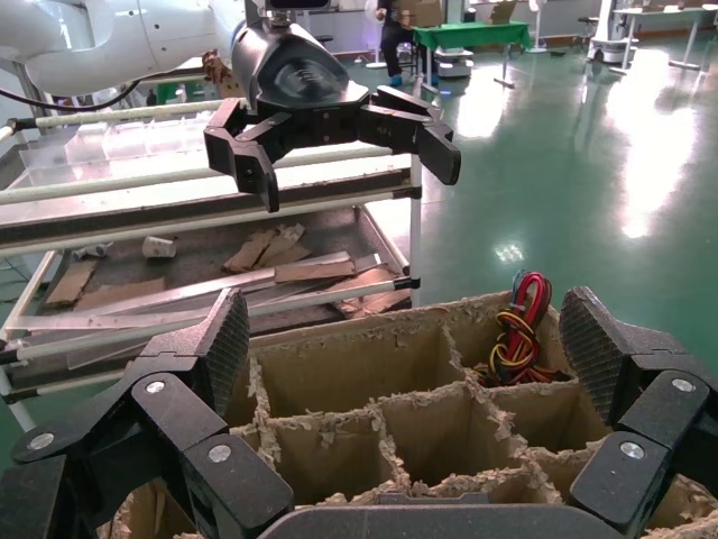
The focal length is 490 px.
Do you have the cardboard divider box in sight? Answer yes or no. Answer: yes
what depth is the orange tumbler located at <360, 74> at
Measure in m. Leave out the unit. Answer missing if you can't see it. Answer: missing
